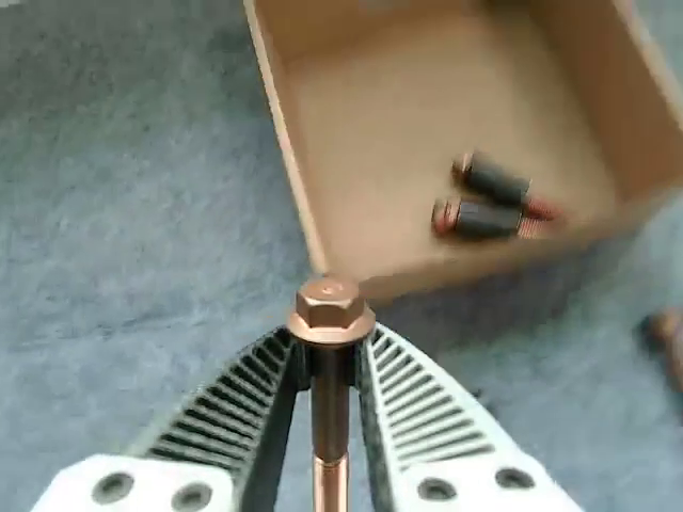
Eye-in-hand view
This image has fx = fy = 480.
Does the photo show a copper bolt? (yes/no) yes
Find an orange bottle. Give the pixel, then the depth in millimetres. no orange bottle in view
